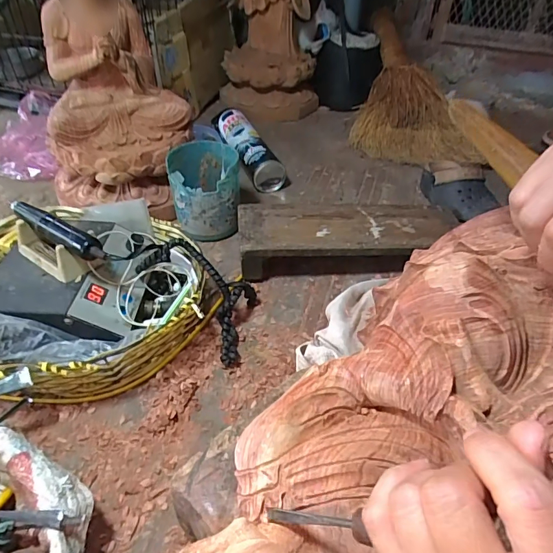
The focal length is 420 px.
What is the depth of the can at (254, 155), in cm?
85.1
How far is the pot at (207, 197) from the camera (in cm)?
67.8
